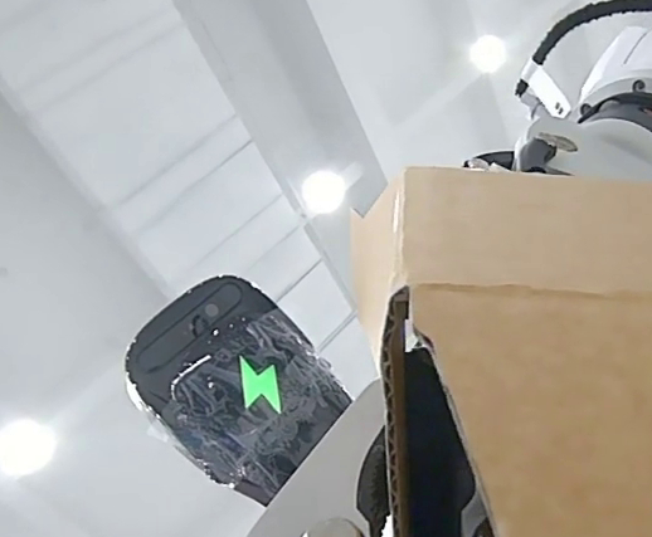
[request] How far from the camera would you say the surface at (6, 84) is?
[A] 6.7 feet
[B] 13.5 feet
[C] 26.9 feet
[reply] B
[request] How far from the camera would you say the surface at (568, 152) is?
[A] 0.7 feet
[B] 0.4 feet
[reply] A
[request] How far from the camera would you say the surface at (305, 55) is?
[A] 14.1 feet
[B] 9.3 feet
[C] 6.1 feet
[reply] A
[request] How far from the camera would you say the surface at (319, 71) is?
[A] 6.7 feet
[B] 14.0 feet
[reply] B
